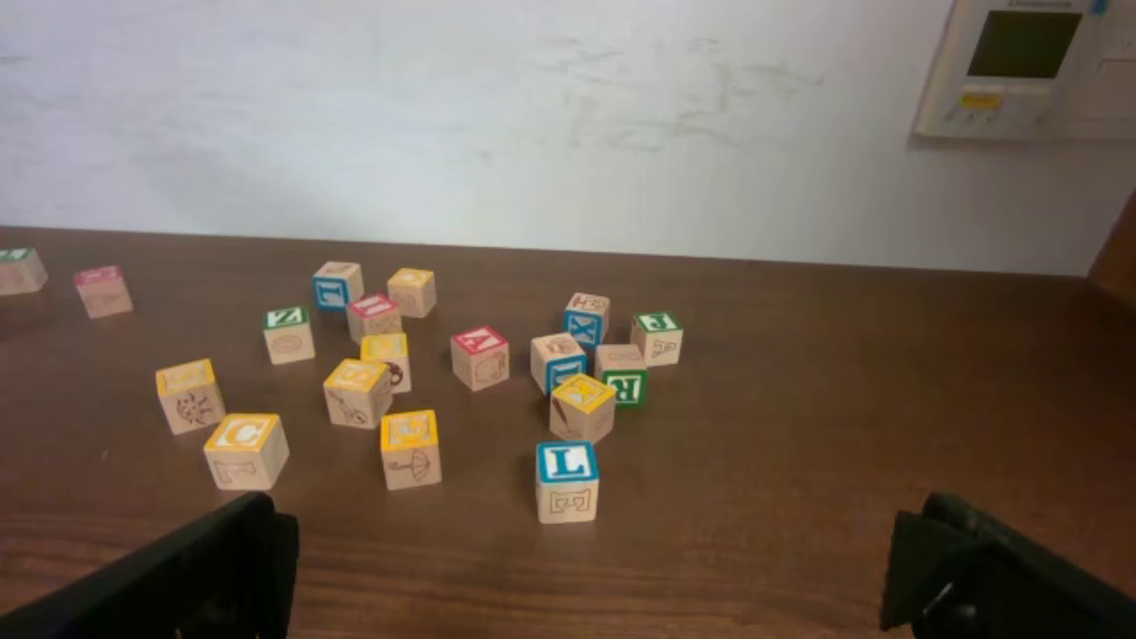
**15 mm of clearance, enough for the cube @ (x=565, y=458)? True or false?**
false

